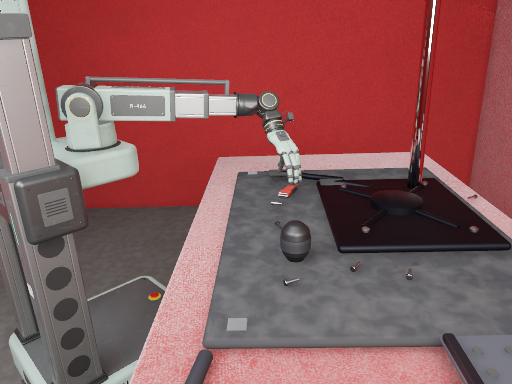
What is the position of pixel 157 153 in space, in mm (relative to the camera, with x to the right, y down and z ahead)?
(-723, -283, 3073)

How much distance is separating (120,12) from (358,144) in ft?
6.059

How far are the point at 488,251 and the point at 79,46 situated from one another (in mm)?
2770

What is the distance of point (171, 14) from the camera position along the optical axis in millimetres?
2739

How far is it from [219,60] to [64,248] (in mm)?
2053

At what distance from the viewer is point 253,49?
2.803 meters

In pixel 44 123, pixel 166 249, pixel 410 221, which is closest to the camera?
pixel 44 123

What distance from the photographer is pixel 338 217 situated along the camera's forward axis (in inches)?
44.28

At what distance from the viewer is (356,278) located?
2.900 feet

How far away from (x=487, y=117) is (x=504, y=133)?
0.792 feet

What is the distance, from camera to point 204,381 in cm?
66.2

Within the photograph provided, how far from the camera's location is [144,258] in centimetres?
246.9

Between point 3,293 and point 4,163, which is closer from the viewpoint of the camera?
point 4,163

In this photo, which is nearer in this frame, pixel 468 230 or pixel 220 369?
pixel 220 369

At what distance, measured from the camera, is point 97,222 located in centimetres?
298.1

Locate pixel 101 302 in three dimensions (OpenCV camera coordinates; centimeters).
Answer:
(-59.9, 42.8, 162.3)

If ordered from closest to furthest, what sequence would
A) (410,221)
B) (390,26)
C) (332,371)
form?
1. (332,371)
2. (410,221)
3. (390,26)

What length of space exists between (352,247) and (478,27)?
2447 millimetres

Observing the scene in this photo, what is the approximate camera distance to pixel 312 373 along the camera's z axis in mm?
670

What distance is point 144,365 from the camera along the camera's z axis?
27.52 inches

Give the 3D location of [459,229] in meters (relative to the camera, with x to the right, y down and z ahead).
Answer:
(0.502, 0.093, 1.033)

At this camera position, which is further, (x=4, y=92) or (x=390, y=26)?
(x=390, y=26)

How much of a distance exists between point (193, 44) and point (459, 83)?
1820 mm
